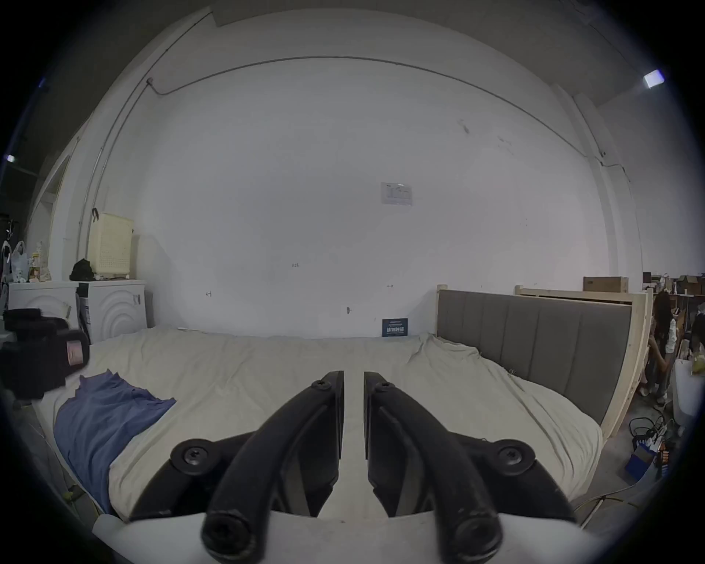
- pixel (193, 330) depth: 43.6 in.
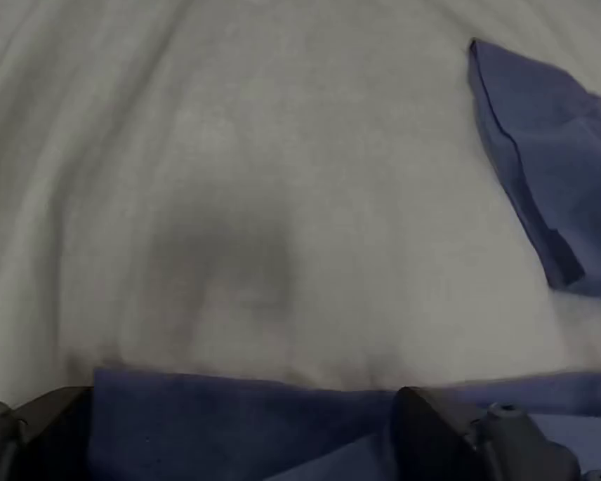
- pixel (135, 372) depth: 3.8 in.
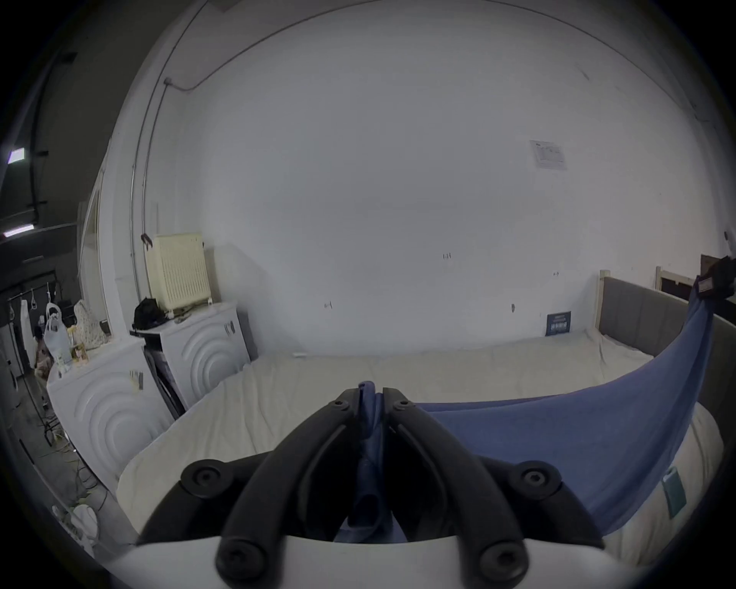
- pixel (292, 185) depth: 42.7 in.
